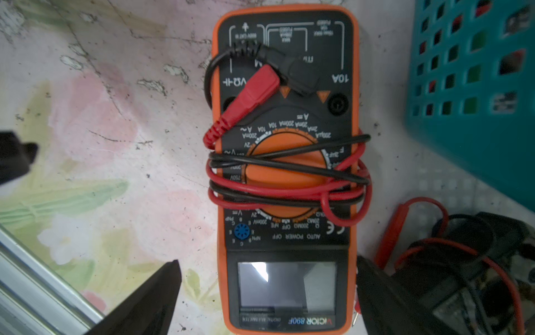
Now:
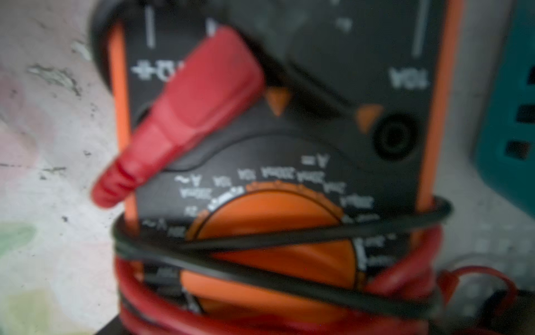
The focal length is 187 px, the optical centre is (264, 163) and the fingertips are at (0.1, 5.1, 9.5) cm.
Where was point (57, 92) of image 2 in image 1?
[153, 94]
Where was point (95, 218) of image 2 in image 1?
[167, 174]
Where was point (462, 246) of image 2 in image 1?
[410, 186]
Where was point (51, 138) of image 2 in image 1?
[146, 122]
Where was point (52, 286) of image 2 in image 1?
[134, 226]
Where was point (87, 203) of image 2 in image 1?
[163, 164]
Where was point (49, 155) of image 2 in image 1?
[144, 133]
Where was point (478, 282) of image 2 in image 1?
[425, 213]
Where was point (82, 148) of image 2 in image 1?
[164, 127]
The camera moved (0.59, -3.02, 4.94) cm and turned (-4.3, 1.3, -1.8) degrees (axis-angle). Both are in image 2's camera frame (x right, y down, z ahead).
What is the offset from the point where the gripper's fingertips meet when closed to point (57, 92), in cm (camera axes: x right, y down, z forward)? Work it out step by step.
Same point in image 1: (153, 94)
Lens distortion: small
Without the rotation = (153, 94) rotated by (4.3, -1.3, 1.8) degrees = (146, 73)
Shift in x = 146 - 57 = 89 px
Pixels from centre = 146 - 264 = -118 px
Depth = (focal length * move right - pixels from centre * move ahead) / shift = (187 * 0.59 - (-118) * 4.94) / 89 = (110.33 - (-582.92)) / 89 = 693.25 / 89 = 7.8 cm
Right of the camera ~ -8.7 cm
Down from the camera ~ -2.8 cm
Offset = (right, down, depth) - fingertips = (-8.7, -2.8, 7.8) - (0.1, 5.1, 9.5) = (-8.8, -7.9, -1.7) cm
Would the fingertips close on that exact spot? no
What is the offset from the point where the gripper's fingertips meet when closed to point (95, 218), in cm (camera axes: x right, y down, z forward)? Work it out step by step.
Same point in image 1: (167, 174)
Lens distortion: small
Without the rotation = (167, 174) rotated by (4.3, -1.3, 1.8) degrees = (162, 157)
Shift in x = 162 - 95 = 67 px
Pixels from centre = 162 - 264 = -102 px
Depth = (focal length * move right - pixels from centre * move ahead) / shift = (187 * 0.59 - (-102) * 4.94) / 67 = (110.33 - (-503.88)) / 67 = 614.21 / 67 = 9.2 cm
Right of the camera ~ -8.3 cm
Down from the camera ~ 2.5 cm
Offset = (right, down, depth) - fingertips = (-8.3, 2.5, 9.2) - (0.1, 5.1, 9.5) = (-8.4, -2.6, -0.3) cm
Would the fingertips close on that exact spot? no
